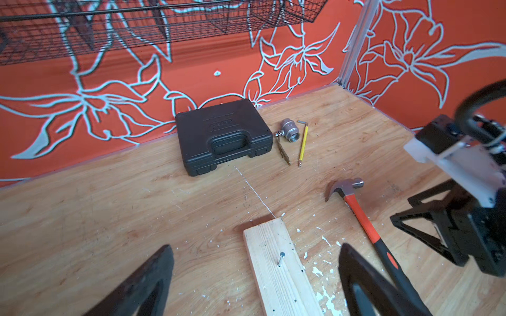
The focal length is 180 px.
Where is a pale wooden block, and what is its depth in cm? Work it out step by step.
Pixel: (280, 275)
Edges: (257, 283), (302, 265)
Apparent size = √((302 - 257)² + (283 - 265)²) = 48 px
Actual size ≈ 7.9 cm
Depth = focal length × actual size / apparent size = 180 × 7.9 / 48 = 29.6 cm
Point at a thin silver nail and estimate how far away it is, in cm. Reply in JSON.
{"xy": [281, 256], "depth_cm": 26.0}
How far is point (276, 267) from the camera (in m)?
0.294
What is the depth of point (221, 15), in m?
0.413
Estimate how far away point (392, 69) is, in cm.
65.2
